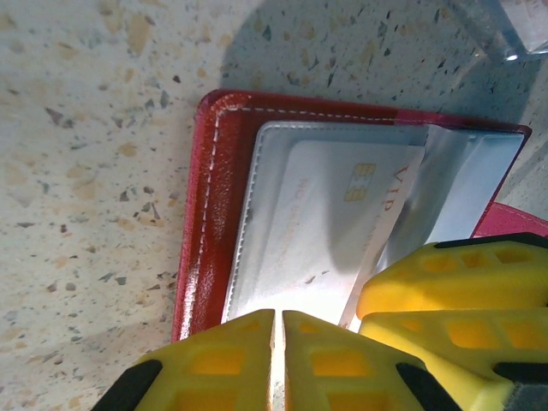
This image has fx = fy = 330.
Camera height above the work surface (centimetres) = 6.2
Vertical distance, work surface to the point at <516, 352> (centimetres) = 5.6
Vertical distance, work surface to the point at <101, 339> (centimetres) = 0.0
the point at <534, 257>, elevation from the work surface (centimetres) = 4.2
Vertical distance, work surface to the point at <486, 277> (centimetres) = 3.7
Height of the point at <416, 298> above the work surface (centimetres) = 2.6
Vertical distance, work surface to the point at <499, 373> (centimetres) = 5.7
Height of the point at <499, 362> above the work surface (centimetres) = 5.5
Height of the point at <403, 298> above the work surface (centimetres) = 2.3
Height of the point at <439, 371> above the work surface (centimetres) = 4.8
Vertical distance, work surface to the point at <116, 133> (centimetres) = 0.0
